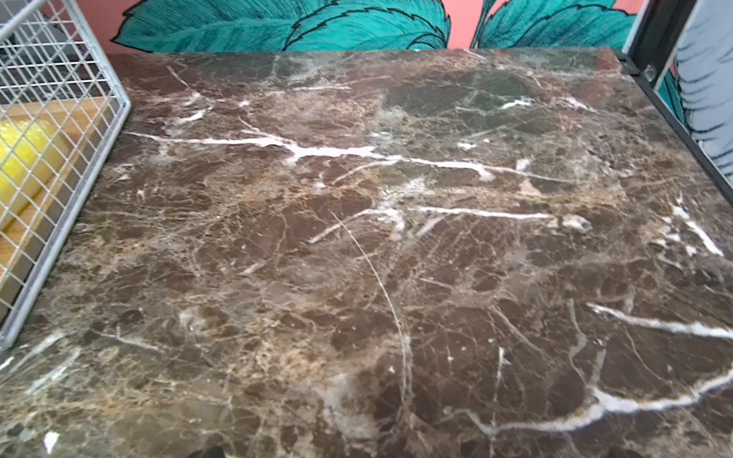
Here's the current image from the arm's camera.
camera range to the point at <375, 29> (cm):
40.9
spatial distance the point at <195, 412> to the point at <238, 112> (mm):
219
